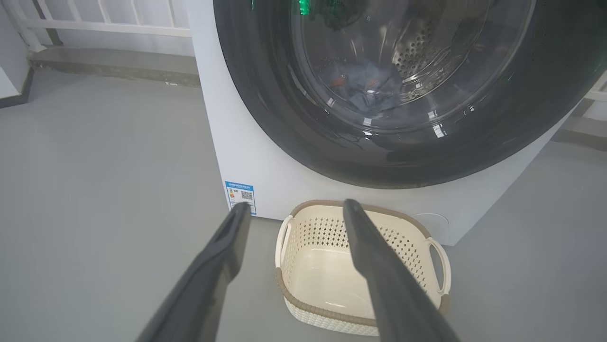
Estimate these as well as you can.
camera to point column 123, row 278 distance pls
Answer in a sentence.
I'd say 46.1 centimeters.
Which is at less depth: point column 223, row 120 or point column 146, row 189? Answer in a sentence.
Point column 223, row 120 is closer to the camera.
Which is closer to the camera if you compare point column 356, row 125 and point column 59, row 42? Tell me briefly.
Point column 356, row 125.
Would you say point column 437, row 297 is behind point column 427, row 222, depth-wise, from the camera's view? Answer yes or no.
no
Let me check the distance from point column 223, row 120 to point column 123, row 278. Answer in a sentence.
They're about 39.5 centimeters apart.
